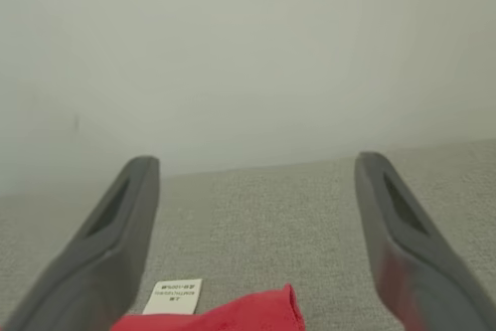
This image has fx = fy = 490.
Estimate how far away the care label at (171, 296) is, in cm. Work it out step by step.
True span ≈ 2.7 cm
Edge pixels: (150, 296), (199, 296)
Span in pixels = 199 - 150 = 49 px
Depth = focal length × true span / span in pixels = 490 × 2.7 / 49 = 27.0 cm
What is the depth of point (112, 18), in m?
0.457
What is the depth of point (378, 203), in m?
0.092
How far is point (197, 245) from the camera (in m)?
0.302
